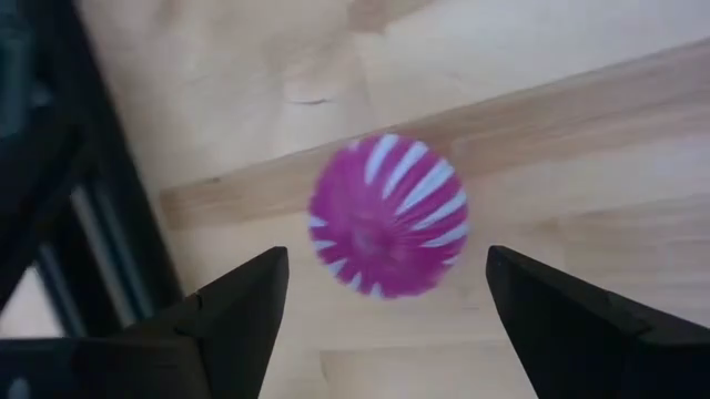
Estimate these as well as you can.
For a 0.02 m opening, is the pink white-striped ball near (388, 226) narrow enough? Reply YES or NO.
NO.
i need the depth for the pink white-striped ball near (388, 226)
Its depth is about 10.2 cm.
